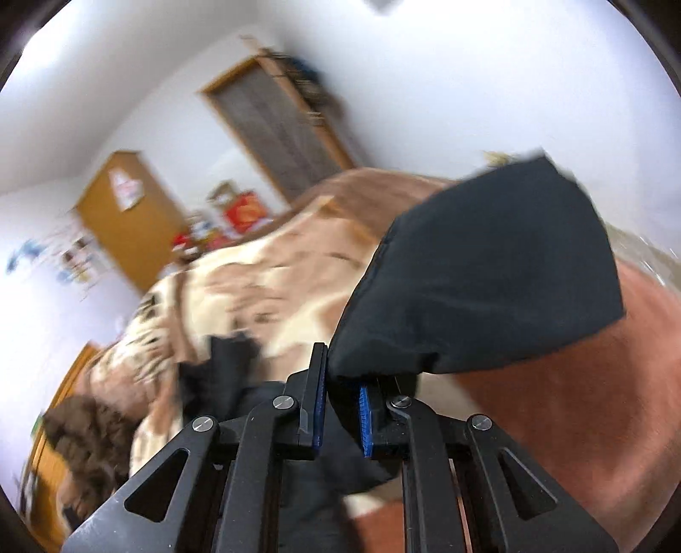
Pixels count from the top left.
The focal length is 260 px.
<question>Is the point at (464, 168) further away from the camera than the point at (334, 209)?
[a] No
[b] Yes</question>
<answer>b</answer>
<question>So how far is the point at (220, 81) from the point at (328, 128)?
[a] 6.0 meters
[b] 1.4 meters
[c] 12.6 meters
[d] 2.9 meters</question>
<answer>b</answer>
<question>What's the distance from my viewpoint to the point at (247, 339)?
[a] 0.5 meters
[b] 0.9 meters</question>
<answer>a</answer>
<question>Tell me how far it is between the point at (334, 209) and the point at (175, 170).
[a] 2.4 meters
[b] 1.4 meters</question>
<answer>a</answer>
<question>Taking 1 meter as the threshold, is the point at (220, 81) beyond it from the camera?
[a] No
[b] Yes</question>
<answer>b</answer>
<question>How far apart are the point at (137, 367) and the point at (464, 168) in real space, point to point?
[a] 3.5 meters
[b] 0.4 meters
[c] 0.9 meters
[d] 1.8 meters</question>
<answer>d</answer>
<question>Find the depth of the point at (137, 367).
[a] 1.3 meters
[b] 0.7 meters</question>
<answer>b</answer>
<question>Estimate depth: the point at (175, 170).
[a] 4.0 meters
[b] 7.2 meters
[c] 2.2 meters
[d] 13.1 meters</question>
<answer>c</answer>
